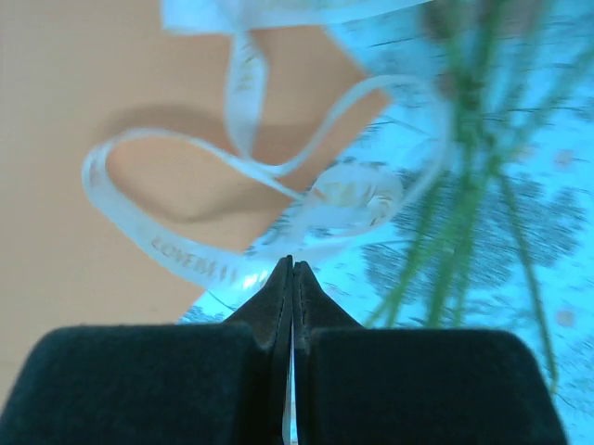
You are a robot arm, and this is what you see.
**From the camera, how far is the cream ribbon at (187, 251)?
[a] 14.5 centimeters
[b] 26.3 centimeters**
[b] 26.3 centimeters

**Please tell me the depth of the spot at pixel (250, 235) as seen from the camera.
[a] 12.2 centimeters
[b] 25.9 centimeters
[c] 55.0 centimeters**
[b] 25.9 centimeters

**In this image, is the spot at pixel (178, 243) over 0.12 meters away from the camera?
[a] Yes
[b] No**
[a] Yes

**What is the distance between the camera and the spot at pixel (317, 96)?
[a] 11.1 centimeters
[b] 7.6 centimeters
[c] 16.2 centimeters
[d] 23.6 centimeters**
[d] 23.6 centimeters

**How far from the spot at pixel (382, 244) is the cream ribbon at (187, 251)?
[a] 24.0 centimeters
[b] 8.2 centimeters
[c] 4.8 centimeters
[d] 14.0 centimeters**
[d] 14.0 centimeters

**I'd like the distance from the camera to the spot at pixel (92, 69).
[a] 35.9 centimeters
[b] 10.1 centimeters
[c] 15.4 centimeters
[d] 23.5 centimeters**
[d] 23.5 centimeters

